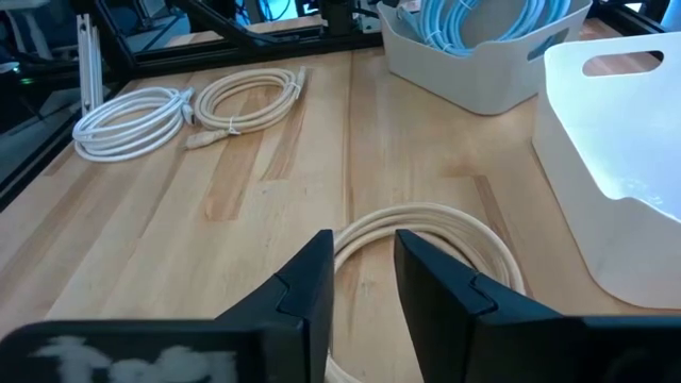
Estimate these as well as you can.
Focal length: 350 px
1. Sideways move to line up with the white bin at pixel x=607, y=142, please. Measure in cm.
Right by 22.1 centimeters.
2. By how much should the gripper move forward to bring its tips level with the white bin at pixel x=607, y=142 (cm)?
Roughly 19.7 centimeters.
